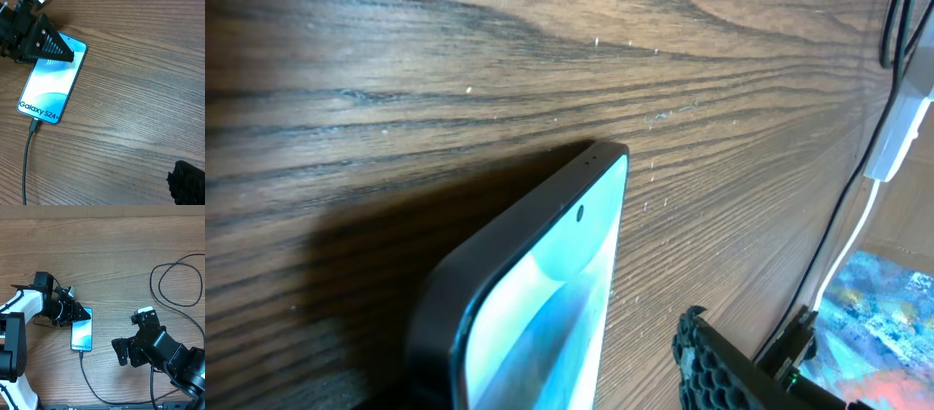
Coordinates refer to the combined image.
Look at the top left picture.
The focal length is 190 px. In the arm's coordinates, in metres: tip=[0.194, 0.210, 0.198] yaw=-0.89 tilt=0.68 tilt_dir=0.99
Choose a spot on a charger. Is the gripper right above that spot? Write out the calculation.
Charger: at (25, 165)
Going straight down, the gripper lands at: (116, 150)
Gap right in the image ~ -0.160 m
Gap up in the image ~ -0.027 m
Image right, in the arm's axes = (cos(yaw), sin(yaw)) = (cos(-0.89), sin(-0.89)) = (0.629, -0.777)
Image up, in the arm's axes = (-sin(yaw), cos(yaw)) = (0.777, 0.629)
Move = gap right * image right + gap up * image up = -0.160 * (0.629, -0.777) + (-0.027) * (0.777, 0.629) = (-0.122, 0.107) m
Goal = tip + move = (0.194, 0.210) + (-0.122, 0.107) = (0.072, 0.317) m
Distance to move = sqrt((-0.122)**2 + 0.107**2) = 0.162 m
Lined up (within 0.02 m)? 0.162 >= 0.02, so no
